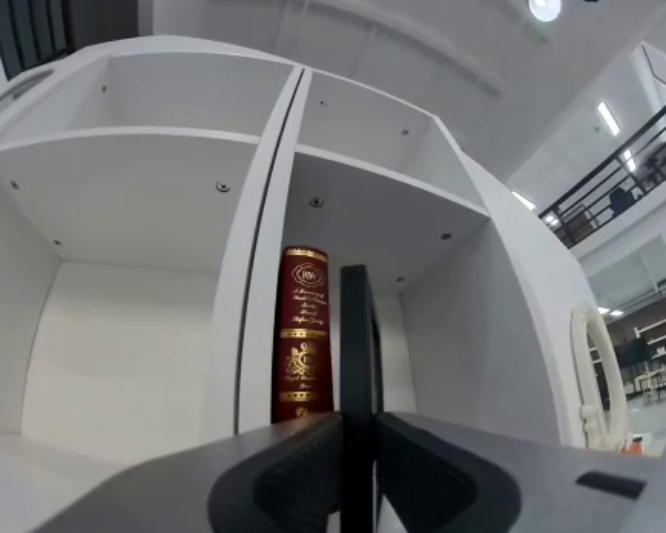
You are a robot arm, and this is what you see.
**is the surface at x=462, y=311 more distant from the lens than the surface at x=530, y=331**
Yes.

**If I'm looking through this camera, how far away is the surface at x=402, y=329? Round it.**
About 42 cm.

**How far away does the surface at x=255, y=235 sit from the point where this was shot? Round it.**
About 15 cm.

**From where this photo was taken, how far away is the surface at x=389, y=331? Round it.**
About 41 cm.

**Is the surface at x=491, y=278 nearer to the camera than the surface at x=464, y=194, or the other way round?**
The surface at x=491, y=278.

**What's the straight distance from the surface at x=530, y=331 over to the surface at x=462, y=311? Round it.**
About 11 cm.

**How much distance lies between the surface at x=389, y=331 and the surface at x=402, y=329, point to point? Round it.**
About 3 cm.

